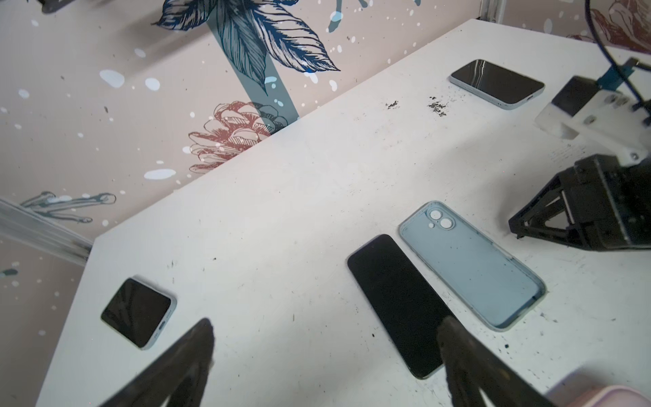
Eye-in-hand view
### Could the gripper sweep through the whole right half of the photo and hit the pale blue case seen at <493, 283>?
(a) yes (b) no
(a) yes

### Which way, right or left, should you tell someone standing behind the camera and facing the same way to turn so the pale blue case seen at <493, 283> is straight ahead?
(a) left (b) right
(b) right

